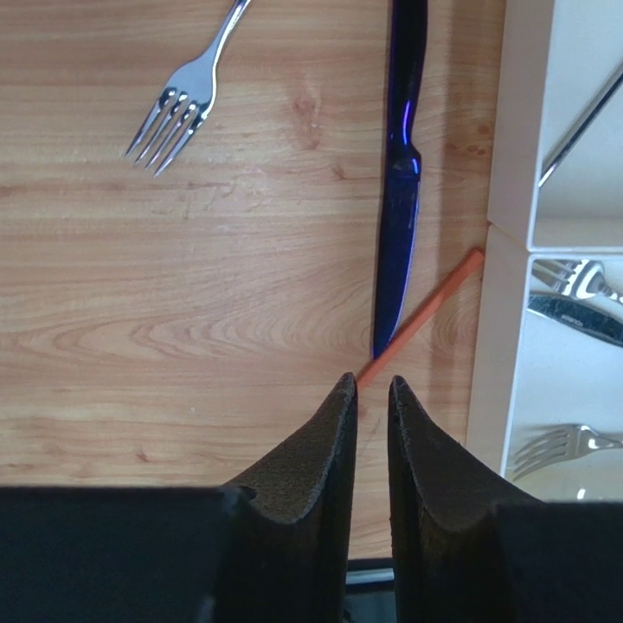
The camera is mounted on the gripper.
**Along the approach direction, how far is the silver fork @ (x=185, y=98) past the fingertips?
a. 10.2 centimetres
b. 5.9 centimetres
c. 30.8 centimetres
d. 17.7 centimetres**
d

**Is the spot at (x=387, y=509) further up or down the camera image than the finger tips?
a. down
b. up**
a

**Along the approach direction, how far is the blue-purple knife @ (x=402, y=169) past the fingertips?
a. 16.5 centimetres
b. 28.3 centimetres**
a

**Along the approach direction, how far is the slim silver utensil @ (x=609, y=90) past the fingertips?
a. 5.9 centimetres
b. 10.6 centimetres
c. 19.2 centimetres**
c

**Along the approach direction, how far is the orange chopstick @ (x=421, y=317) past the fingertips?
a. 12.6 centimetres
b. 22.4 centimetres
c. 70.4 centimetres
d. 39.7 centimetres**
a

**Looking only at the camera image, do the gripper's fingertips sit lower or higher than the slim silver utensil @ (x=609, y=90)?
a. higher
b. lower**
b

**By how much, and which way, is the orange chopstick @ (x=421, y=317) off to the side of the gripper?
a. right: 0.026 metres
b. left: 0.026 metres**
a

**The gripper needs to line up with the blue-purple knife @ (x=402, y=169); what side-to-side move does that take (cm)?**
right: 1.3 centimetres

